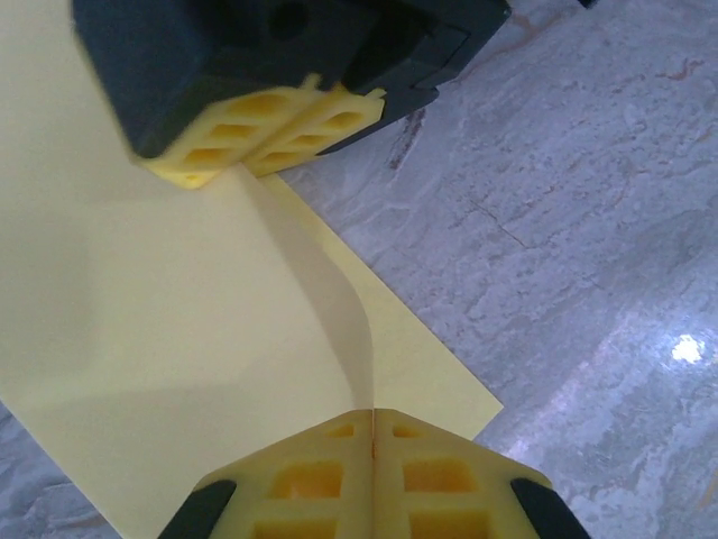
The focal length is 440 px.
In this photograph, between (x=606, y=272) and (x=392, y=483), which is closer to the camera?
(x=392, y=483)

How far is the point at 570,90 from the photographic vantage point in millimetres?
137

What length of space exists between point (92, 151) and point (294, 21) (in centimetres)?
9.7

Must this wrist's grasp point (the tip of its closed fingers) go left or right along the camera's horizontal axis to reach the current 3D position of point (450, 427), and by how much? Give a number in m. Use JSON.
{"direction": "right", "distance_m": 0.023}

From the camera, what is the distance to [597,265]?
130 millimetres

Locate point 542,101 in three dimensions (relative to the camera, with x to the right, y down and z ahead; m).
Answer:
(0.055, -0.052, 0.136)

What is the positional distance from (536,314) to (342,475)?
83 millimetres

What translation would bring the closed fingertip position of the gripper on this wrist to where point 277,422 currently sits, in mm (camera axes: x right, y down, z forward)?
(-25, 6, 27)

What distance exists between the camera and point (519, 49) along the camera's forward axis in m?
0.138

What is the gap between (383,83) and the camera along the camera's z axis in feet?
0.275

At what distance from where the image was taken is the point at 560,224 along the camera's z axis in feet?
0.430

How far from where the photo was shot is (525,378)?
0.125 metres

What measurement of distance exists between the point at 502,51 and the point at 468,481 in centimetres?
12.7

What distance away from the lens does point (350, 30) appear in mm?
69

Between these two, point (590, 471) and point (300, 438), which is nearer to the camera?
point (300, 438)

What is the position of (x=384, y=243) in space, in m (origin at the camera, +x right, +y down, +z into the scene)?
(0.006, -0.008, 0.129)

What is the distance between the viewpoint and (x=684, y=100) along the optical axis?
137mm

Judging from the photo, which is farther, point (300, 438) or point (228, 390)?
point (228, 390)

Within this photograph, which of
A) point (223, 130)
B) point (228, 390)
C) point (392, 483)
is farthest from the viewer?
point (228, 390)

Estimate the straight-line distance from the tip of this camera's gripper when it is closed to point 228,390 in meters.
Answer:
0.048

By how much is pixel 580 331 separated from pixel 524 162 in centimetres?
5.3

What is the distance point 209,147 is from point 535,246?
9.4 centimetres

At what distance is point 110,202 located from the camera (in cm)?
12.7

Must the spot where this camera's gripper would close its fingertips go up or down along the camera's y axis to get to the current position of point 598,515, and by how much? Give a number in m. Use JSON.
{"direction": "down", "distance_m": 0.033}

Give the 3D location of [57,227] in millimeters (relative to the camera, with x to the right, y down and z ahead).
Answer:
(-89, -12, 126)

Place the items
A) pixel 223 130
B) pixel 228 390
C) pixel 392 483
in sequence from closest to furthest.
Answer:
pixel 392 483 → pixel 223 130 → pixel 228 390

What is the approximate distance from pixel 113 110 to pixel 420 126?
0.083 metres
